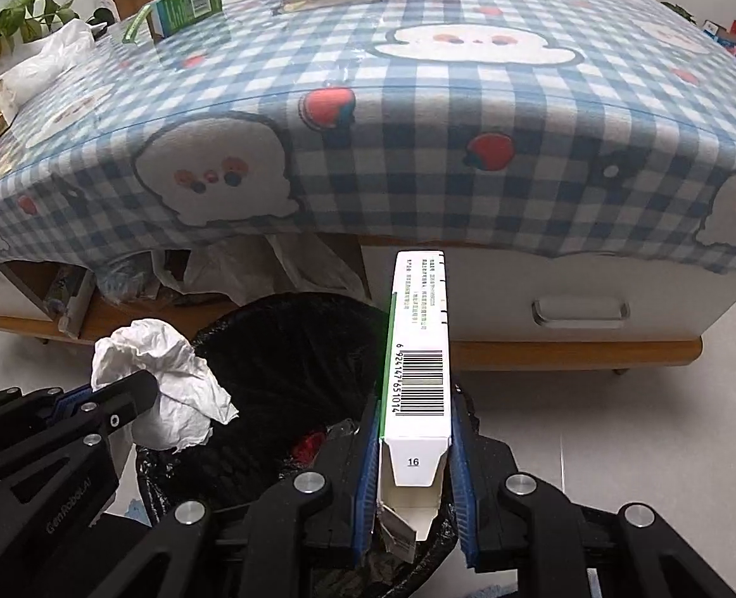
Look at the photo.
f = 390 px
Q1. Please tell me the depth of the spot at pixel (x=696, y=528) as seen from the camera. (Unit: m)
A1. Somewhere near 0.359 m.

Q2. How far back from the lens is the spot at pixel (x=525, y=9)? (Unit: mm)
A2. It's 240 mm away.

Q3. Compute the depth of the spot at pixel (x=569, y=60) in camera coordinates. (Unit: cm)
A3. It's 17.5 cm away.

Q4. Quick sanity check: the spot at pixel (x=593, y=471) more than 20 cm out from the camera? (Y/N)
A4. Y

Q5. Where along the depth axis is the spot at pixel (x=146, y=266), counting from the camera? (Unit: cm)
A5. Maybe 44.9 cm.

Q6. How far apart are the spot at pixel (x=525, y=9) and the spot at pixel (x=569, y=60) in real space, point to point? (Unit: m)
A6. Best guess: 0.122 m.

